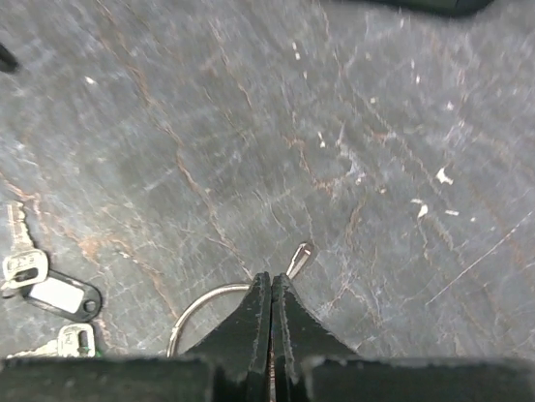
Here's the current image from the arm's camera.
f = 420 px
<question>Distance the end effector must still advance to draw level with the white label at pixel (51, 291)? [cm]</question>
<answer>4.4 centimeters.</answer>
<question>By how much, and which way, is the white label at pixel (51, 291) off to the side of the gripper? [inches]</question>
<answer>Estimate: 5.0 inches to the left.</answer>
